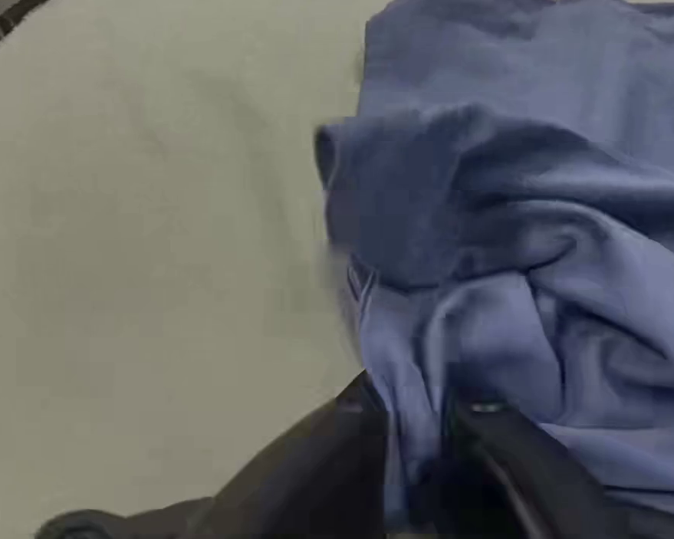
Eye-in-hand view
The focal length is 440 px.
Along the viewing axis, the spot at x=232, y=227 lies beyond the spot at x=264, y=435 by 5.0 cm.
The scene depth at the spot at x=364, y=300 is 13.9 cm.
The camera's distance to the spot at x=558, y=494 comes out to 6.5 cm.
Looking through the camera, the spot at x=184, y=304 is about 17.1 cm away.
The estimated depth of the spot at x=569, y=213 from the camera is 12.6 cm.
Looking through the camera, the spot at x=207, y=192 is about 20.2 cm away.
